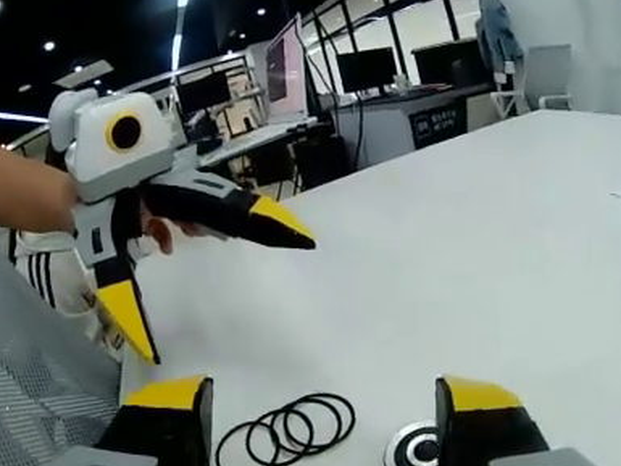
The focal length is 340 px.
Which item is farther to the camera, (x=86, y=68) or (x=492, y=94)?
(x=86, y=68)

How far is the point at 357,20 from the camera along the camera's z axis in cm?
397.0

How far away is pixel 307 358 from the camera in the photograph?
9.58 inches

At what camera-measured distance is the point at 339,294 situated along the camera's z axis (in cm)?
31.1

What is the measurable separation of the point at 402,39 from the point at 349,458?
4313 millimetres

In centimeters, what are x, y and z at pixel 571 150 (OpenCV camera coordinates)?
(47.5, -14.4, 47.4)

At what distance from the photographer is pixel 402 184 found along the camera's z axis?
0.54 m

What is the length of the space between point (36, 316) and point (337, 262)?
31.0 centimetres

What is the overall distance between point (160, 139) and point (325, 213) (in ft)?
1.05

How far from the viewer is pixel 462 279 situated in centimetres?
27.6

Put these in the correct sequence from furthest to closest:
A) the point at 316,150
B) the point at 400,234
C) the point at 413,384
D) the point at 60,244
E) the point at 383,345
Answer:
the point at 316,150 → the point at 60,244 → the point at 400,234 → the point at 383,345 → the point at 413,384

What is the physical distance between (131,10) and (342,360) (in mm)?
4269

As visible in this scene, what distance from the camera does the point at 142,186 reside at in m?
0.23

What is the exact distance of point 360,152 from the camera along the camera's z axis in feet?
8.18

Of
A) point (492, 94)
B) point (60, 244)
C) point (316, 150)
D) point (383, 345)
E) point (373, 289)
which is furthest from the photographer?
point (316, 150)

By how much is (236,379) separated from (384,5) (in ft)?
14.60

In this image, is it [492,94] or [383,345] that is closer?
[383,345]

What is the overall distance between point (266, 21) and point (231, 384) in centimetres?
529.2

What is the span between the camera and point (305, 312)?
0.986 ft

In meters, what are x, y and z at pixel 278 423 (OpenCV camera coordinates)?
(-0.020, 0.122, 0.193)

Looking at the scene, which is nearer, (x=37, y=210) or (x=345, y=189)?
(x=37, y=210)

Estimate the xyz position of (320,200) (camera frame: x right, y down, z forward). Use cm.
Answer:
(1.6, -5.5, 57.6)

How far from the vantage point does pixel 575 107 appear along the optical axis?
1.58m
